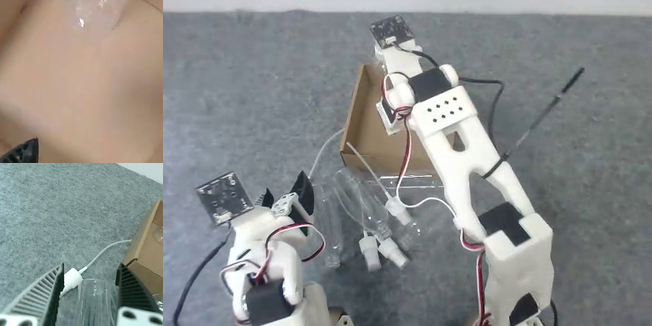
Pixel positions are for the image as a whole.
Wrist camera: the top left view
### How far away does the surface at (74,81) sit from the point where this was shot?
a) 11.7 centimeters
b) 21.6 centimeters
b) 21.6 centimeters

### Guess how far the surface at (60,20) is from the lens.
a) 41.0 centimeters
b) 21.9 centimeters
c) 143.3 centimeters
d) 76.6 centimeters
b) 21.9 centimeters

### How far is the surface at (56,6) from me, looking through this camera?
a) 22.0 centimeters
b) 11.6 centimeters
a) 22.0 centimeters

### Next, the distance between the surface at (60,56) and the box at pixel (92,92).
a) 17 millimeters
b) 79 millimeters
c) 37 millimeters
c) 37 millimeters

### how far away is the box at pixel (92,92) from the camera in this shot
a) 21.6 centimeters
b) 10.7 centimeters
a) 21.6 centimeters

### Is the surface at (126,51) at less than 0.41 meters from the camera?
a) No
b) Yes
b) Yes

